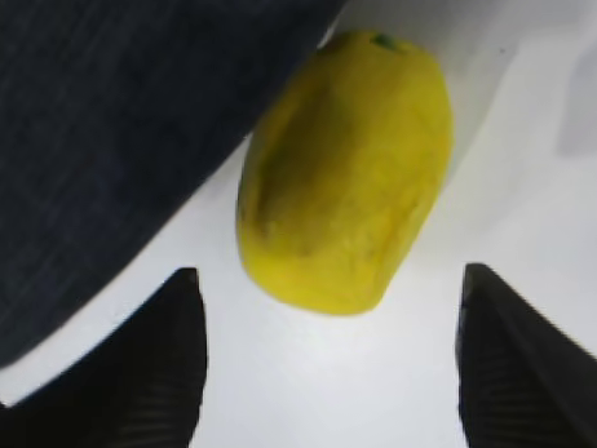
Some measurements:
Estimate the real-world distance between pixel [461, 132] and the lemon at [345, 173]. (in cm) No need to be exact.
5
How far into the scene is pixel [228, 391], counting from the camera (cm)? No need to be exact.
25
Identify the one closer to the camera: pixel [384, 426] or the lemon at [345, 173].
lemon at [345, 173]
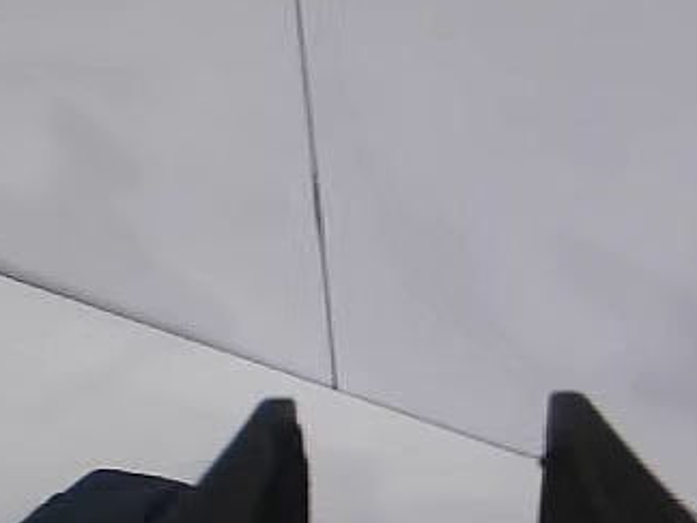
Estimate the real-world distance between pixel [633, 95] and pixel [553, 22]. (in cm) No need to be exact.
5
How far into the scene is pixel [665, 280], counting from the camera (cm)? No need to be exact.
55
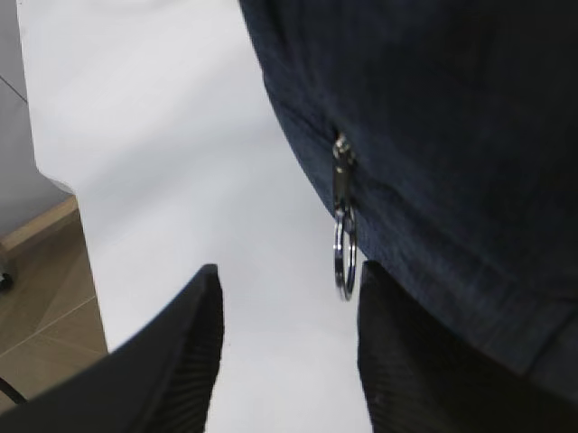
Estimate the real-world distance between pixel [78, 181] and pixel [410, 368]. (in cm) No need to be exact.
31
How far into the scene is pixel [339, 340], counting from the camera (cm)? No need to be exact.
19
